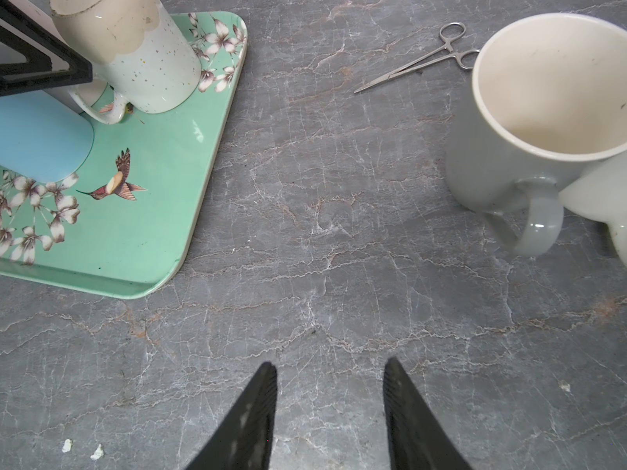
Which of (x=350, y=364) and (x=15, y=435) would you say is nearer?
(x=350, y=364)

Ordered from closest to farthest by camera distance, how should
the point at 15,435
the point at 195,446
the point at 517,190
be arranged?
the point at 517,190 < the point at 195,446 < the point at 15,435

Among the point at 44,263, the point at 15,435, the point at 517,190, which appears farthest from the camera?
the point at 44,263

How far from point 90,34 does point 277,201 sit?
0.198 m

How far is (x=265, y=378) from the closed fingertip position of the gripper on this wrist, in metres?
0.021

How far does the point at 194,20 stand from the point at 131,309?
12.30 inches

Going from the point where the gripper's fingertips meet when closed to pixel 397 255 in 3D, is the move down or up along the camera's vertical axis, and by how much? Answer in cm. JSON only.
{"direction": "up", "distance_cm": 3.2}

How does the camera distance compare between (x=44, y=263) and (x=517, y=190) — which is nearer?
(x=517, y=190)

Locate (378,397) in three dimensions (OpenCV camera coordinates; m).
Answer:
(0.047, 0.109, 0.192)

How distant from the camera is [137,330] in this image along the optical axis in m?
0.245

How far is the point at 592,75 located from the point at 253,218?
24.7 centimetres

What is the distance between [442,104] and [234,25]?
0.818ft

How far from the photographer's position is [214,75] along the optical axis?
11.92 inches

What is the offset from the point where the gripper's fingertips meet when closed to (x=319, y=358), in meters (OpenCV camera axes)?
(0.001, 0.041, 0.111)

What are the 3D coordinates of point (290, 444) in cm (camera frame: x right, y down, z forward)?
(-1.5, 14.0, 19.7)

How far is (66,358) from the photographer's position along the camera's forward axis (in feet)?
0.830

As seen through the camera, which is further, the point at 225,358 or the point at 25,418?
the point at 25,418

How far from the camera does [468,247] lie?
0.669 ft

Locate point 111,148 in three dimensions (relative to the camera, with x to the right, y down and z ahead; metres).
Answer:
(-0.222, -0.090, 0.304)

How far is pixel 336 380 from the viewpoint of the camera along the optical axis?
201 millimetres

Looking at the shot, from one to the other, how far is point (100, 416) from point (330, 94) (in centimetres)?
33.7

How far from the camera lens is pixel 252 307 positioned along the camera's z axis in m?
0.228

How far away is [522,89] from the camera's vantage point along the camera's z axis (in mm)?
161

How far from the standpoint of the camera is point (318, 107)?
0.877 ft

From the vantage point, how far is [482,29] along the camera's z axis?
25.2cm

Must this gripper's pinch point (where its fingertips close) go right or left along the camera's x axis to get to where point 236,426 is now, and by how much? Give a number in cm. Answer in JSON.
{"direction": "left", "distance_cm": 2.3}

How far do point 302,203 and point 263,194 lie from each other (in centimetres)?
4.0
